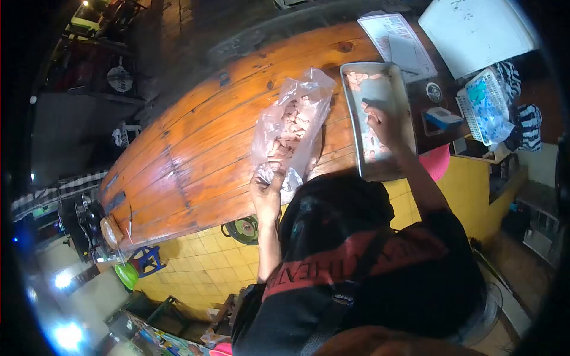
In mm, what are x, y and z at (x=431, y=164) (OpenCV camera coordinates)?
(859, -91, 881)

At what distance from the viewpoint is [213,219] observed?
673 mm

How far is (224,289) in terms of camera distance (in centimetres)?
164.6

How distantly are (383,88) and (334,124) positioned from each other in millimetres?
215

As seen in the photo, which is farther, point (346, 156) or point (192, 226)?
point (192, 226)

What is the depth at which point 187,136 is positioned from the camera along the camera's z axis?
0.622m

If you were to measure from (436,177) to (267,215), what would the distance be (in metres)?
1.124

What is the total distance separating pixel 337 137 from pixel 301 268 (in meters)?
0.427

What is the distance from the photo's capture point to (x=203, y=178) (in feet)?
2.125

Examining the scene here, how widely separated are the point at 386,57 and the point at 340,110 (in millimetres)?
277

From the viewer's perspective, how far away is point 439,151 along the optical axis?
84.6 centimetres

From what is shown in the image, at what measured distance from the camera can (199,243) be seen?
161.3 centimetres

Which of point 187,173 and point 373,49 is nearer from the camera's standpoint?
point 373,49

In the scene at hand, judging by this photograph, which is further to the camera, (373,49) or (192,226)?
(192,226)

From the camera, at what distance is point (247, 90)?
56.3cm

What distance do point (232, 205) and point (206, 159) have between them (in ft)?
0.657

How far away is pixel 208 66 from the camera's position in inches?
59.89

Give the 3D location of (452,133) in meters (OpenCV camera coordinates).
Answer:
(0.574, -0.163, 0.444)

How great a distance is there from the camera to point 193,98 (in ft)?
1.954

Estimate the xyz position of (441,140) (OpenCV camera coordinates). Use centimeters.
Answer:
(53.5, -13.8, 47.8)

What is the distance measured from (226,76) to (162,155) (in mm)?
434
